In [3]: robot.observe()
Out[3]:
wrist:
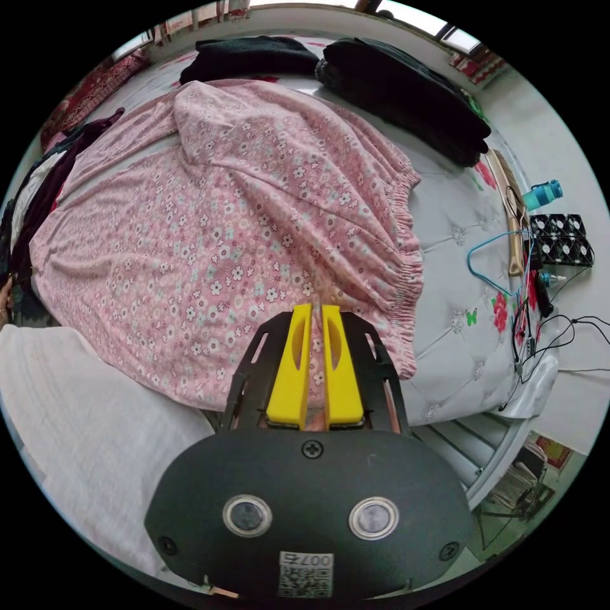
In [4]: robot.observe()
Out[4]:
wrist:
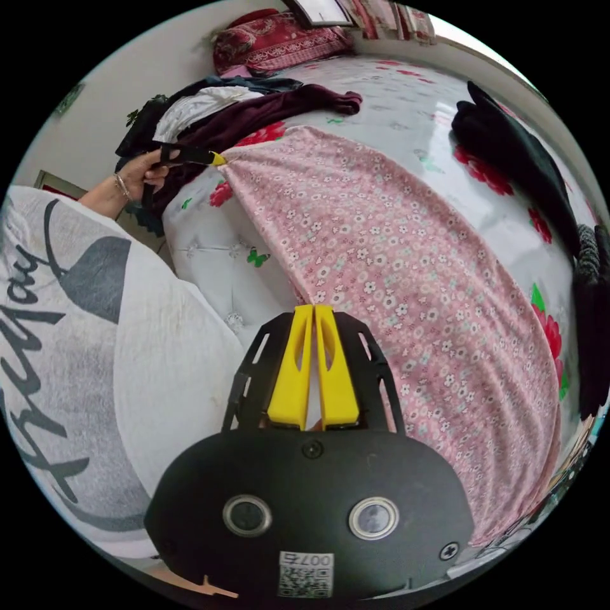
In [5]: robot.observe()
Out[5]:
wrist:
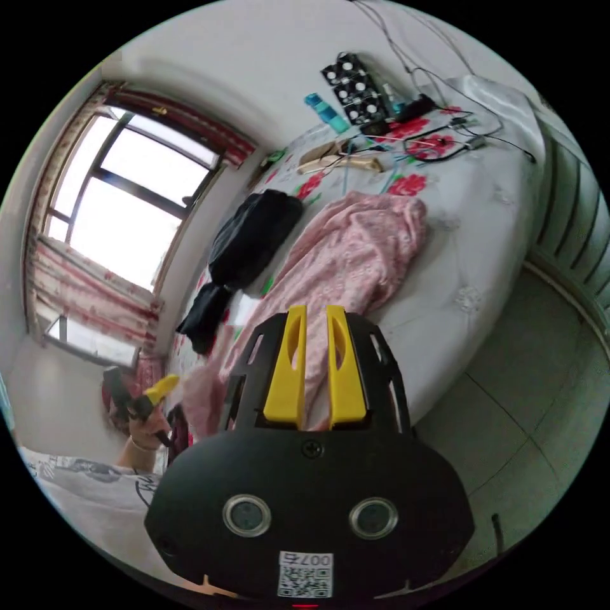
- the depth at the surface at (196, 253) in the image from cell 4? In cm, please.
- Approximately 31.5 cm
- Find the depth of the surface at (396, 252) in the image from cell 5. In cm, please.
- Approximately 25.1 cm
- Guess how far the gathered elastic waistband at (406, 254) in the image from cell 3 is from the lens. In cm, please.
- Approximately 16.4 cm
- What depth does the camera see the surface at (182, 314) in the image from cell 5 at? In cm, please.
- Approximately 188.7 cm
